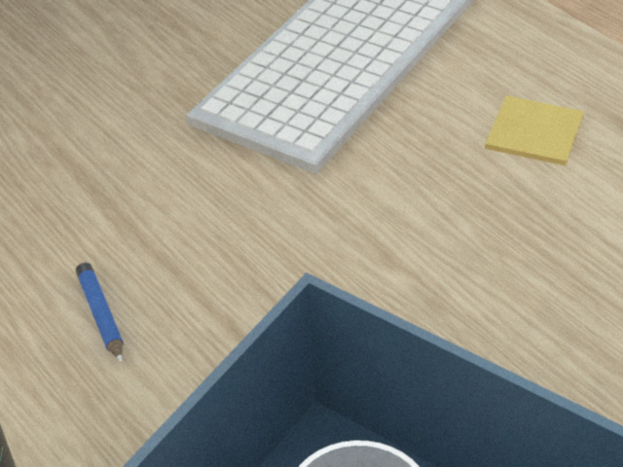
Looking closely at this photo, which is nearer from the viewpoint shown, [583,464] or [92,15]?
[583,464]

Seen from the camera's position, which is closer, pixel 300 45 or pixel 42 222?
pixel 42 222

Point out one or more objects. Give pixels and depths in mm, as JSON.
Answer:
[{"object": "tile", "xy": [534, 130], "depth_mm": 992}, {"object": "keyboard", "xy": [322, 76], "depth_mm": 1037}, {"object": "marker", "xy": [100, 309], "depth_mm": 857}]

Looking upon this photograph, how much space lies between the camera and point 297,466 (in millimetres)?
768

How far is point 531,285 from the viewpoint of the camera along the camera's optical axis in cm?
87.7

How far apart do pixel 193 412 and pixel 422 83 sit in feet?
1.584

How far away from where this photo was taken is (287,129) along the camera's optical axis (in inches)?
38.86

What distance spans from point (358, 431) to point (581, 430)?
0.178 metres

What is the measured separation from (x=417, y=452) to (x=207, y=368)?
0.529 ft

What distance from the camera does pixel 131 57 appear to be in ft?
3.594

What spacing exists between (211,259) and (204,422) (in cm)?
24.5

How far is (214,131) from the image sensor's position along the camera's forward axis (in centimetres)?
100.6

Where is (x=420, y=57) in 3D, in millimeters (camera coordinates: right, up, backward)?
(97, 158, -1072)

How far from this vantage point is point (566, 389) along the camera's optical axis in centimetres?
80.8

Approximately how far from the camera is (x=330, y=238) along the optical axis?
3.014 ft

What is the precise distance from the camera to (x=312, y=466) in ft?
2.162

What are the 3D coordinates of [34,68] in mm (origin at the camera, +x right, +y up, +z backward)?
(-254, 151, -1089)

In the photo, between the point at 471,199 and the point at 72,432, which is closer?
the point at 72,432
